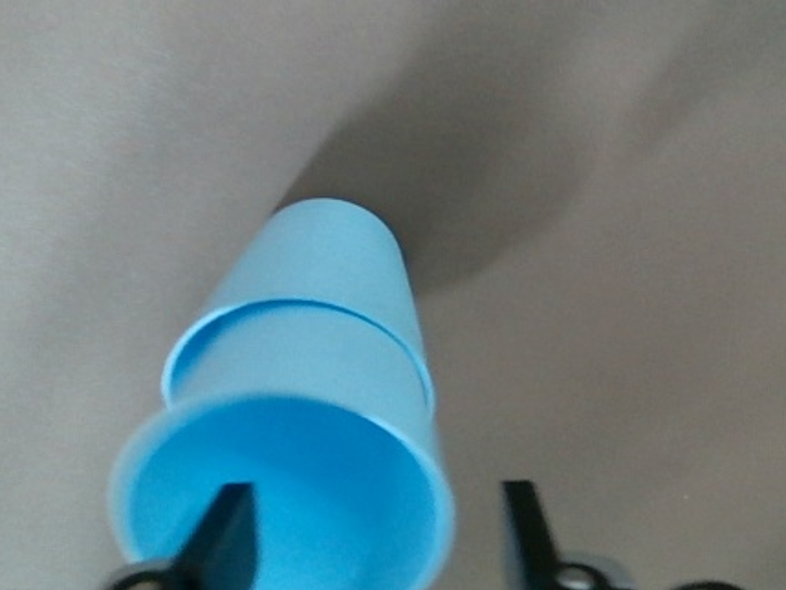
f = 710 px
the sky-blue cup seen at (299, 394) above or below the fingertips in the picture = above
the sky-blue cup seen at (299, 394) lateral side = left
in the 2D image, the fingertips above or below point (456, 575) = above
